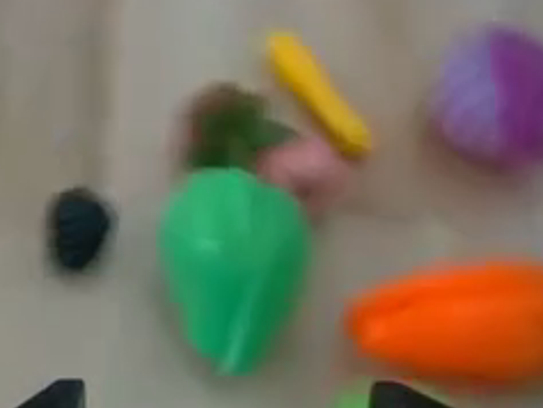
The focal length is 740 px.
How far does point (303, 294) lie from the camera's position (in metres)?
0.263

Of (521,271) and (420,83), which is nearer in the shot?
(521,271)

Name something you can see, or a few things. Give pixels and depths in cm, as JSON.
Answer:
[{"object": "dark berry", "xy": [81, 228], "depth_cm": 24.0}, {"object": "orange carrot", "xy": [489, 322], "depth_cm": 23.5}, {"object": "green pepper", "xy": [234, 264], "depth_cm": 22.1}]

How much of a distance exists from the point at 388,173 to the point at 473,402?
9.3 cm

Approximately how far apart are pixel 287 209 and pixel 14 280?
0.095m

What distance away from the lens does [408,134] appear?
313 mm

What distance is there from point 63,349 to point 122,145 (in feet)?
0.278

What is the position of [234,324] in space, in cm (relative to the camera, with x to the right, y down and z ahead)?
(-1.2, 3.7, 22.4)

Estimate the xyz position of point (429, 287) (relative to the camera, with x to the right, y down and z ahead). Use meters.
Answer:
(0.048, 0.027, 0.239)

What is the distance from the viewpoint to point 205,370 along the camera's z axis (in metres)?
0.240

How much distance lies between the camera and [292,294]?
0.760ft

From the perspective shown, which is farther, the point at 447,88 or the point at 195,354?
the point at 447,88

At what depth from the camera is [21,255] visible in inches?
9.76

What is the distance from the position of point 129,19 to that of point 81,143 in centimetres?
6.8

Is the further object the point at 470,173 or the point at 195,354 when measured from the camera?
the point at 470,173

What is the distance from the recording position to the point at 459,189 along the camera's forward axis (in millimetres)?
303

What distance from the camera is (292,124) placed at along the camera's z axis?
30.2 cm

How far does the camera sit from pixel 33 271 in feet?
0.806
